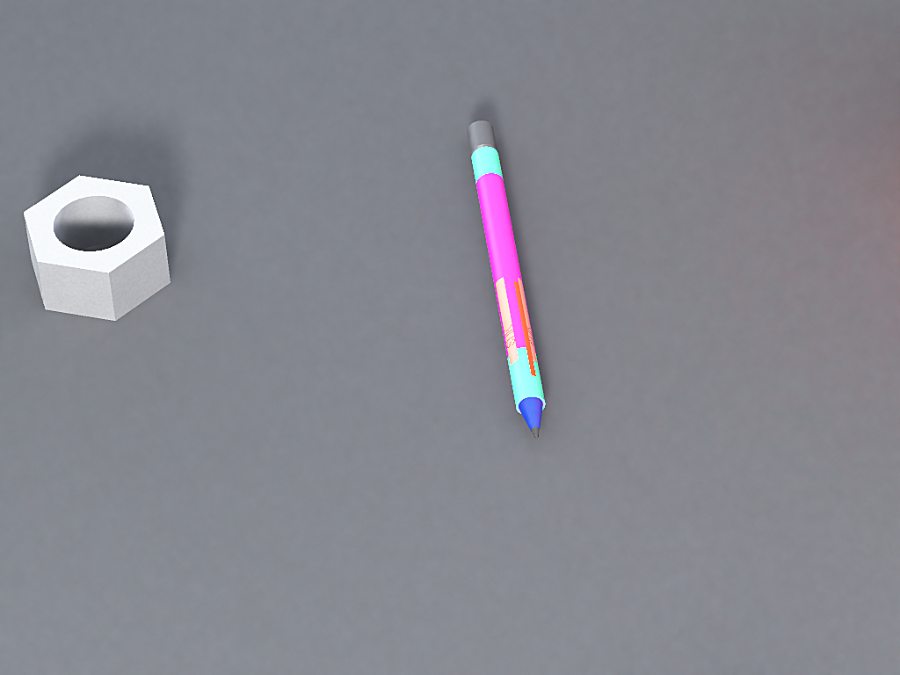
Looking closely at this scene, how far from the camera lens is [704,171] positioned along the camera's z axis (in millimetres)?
844

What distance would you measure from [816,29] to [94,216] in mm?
205

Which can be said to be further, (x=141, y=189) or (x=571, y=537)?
(x=141, y=189)

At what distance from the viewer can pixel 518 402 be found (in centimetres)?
78.1

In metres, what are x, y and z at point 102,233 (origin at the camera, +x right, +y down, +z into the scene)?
(-0.088, -0.026, 0.828)

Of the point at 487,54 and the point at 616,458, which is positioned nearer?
the point at 616,458

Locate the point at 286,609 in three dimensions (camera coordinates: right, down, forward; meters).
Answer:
(-0.037, 0.062, 0.744)

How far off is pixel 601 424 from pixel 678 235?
0.226 feet

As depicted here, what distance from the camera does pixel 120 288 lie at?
0.806 metres

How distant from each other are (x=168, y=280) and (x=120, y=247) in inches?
0.75

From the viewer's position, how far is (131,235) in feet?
2.651

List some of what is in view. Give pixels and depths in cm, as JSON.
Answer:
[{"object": "nut", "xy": [92, 224], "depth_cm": 82.5}]

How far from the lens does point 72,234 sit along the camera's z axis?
82.4 cm

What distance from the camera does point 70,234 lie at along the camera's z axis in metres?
0.823

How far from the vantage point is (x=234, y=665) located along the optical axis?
73.3 cm

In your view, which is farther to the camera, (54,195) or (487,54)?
(487,54)

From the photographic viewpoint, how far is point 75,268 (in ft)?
2.627

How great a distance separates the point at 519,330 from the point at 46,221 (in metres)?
0.122
